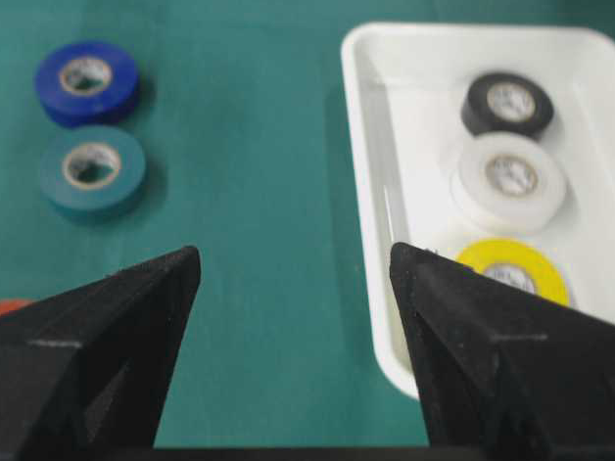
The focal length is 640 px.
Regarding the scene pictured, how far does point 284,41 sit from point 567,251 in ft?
0.899

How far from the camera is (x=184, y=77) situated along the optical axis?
19.49 inches

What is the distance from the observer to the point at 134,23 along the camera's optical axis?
1.711 feet

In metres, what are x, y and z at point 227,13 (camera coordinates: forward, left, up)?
(0.537, 0.067, 0.182)

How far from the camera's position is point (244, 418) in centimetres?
36.3

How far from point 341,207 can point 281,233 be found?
0.153ft

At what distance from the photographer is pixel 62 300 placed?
10.9 cm

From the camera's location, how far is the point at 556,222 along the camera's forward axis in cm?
44.9

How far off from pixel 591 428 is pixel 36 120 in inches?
18.11

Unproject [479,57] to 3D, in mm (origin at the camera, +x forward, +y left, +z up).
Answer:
(500, -134, 135)

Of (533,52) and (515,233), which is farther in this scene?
(533,52)

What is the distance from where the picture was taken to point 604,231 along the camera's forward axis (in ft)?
1.471

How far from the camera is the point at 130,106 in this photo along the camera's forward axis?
1.528 ft

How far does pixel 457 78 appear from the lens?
0.511 m

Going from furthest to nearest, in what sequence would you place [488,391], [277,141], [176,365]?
[277,141], [176,365], [488,391]

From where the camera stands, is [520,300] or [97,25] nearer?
[520,300]

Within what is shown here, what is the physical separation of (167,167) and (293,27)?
17.4 cm

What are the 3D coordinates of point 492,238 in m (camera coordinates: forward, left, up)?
(0.413, -0.119, -0.005)

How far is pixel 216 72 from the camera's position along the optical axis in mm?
500

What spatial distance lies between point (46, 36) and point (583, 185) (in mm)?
429

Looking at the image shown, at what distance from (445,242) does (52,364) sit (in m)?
0.373

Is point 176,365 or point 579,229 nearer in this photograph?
point 176,365

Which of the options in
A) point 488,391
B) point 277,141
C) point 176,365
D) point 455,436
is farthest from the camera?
point 277,141
